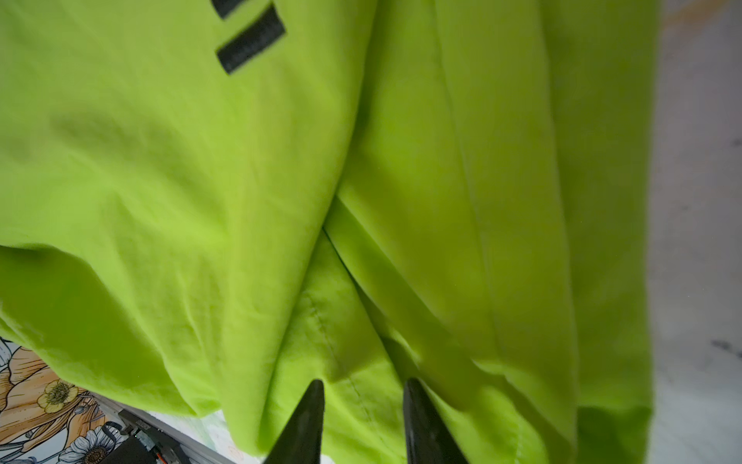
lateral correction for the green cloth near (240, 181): 3.9 centimetres to the left.
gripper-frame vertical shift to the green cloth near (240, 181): 6.7 centimetres up.
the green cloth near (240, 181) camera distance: 8.4 centimetres.
